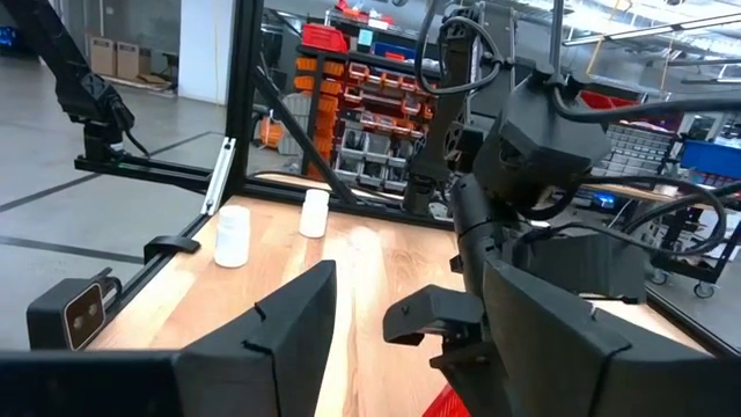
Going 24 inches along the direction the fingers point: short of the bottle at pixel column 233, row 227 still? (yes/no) No.
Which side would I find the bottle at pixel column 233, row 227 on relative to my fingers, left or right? Left.
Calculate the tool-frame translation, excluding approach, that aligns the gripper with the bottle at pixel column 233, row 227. Left 7.1 inches and down 4.8 inches.
